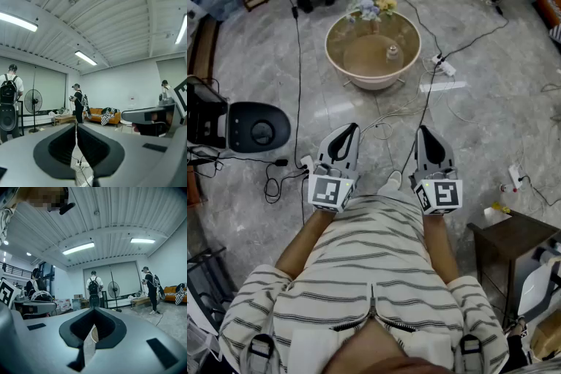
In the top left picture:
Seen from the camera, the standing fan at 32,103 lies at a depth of 1.8 meters.
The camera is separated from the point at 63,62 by 3.1 meters.
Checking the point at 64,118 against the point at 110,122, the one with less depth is the point at 64,118.
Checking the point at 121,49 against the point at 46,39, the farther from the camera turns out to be the point at 121,49.
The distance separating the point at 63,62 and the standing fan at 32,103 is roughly 2.3 meters.
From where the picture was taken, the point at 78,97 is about 2.4 meters away.
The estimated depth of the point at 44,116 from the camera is 2.6 meters.
